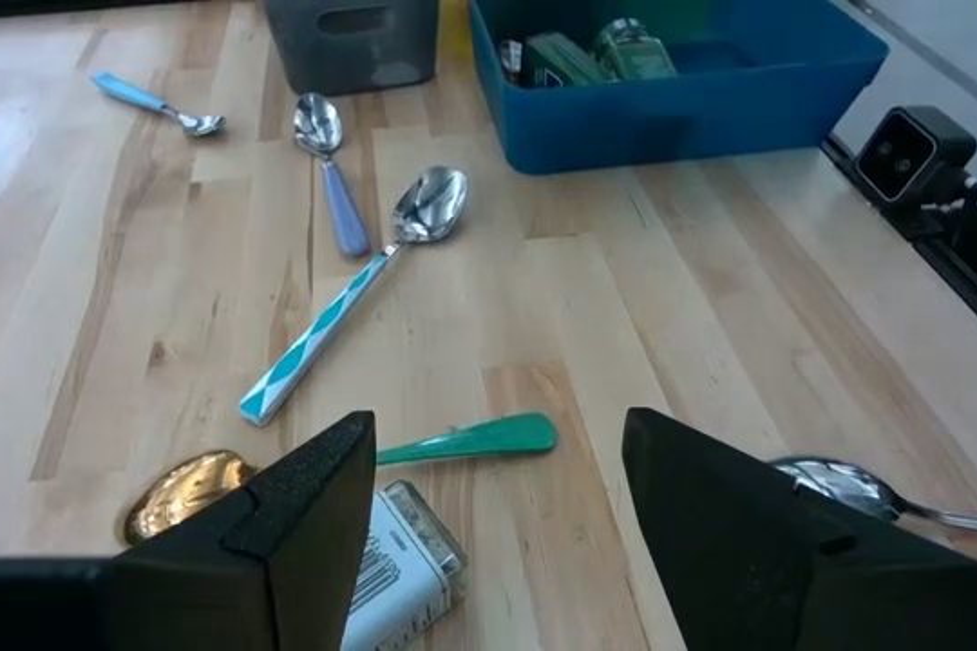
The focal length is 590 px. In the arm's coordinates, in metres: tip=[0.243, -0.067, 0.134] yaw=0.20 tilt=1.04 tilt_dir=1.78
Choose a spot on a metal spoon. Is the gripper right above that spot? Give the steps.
Metal spoon: pixel (429, 208)
Spot straight below the gripper: (484, 629)
Error right in the picture ≈ -0.025 m
Error up in the picture ≈ 0.235 m
Picture right, in the arm's axes = (cos(yaw), sin(yaw)) = (cos(0.20), sin(0.20)) = (0.980, 0.199)
Picture up, in the arm's axes = (-sin(yaw), cos(yaw)) = (-0.199, 0.980)
Move = error right × picture right + error up × picture up = -0.025 × (0.980, 0.199) + 0.235 × (-0.199, 0.980) = (-0.071, 0.225) m
New position = tip + move = (0.243, -0.067) + (-0.071, 0.225) = (0.172, 0.158) m
Distance to move = √((-0.071)² + 0.225²) = 0.236 m
Lined up (within 0.02 m)? 0.236 ≥ 0.02, so no
